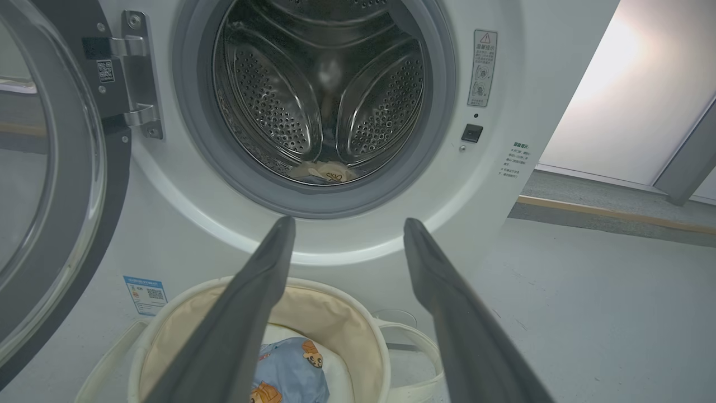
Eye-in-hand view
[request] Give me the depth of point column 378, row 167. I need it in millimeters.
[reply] 411
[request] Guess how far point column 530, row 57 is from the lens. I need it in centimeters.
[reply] 29.6
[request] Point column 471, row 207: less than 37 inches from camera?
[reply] Yes
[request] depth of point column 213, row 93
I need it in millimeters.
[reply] 355
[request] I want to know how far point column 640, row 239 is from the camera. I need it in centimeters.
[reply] 121.8
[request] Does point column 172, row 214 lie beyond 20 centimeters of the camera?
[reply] Yes
